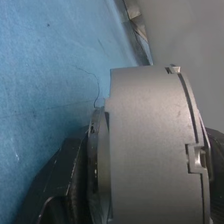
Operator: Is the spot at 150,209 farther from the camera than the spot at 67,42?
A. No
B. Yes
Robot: A
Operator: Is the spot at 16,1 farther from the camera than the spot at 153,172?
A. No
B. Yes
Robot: B
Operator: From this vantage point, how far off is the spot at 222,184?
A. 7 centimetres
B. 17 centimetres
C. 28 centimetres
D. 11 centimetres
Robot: A
